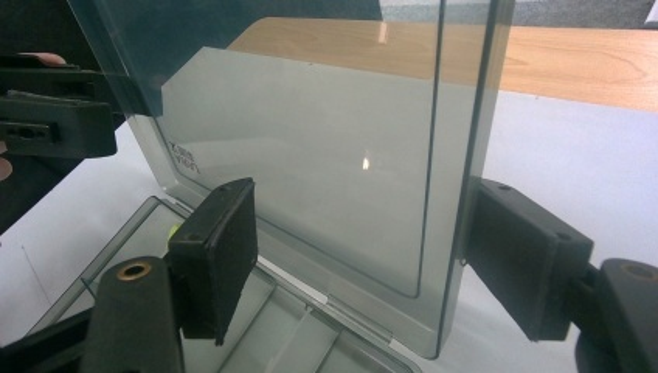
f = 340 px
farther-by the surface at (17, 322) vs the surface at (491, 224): 18.3 cm
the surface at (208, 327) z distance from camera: 6.4 cm
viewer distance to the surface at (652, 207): 15.6 cm
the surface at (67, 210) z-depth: 33.3 cm
